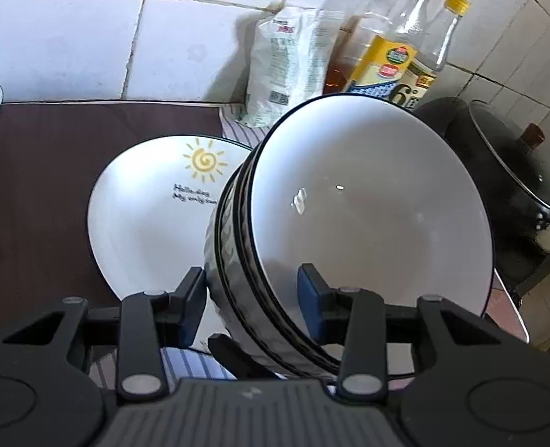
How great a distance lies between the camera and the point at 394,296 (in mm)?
169

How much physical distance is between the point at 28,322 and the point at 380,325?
8.4cm

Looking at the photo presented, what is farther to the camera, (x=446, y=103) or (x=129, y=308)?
(x=446, y=103)

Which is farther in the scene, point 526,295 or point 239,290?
point 526,295

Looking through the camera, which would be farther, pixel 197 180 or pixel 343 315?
pixel 197 180

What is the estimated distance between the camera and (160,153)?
303 mm

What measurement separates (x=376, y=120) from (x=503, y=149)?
0.469m

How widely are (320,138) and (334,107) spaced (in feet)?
0.049

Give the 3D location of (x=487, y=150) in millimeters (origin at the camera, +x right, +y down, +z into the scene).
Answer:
(325, -104, 499)

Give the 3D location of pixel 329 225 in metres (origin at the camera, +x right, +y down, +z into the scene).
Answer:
(0.025, 0.001, 0.172)

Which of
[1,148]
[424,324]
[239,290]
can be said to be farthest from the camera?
[1,148]

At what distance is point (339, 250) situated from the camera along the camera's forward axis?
172mm

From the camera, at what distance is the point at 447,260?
16.2 centimetres

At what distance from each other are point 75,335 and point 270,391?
4.6cm

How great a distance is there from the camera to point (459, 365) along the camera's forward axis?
6.5 cm

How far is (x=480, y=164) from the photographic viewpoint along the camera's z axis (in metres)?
0.513

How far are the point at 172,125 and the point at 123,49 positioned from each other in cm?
10.0

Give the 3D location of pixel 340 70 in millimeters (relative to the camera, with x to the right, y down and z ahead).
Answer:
(84, -189, 441)

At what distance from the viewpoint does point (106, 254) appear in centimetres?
22.4

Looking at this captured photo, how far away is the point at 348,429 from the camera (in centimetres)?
5.4

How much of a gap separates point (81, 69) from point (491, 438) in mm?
417

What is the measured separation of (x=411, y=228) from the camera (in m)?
0.174

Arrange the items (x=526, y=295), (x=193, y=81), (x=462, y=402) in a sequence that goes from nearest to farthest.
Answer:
(x=462, y=402) < (x=193, y=81) < (x=526, y=295)
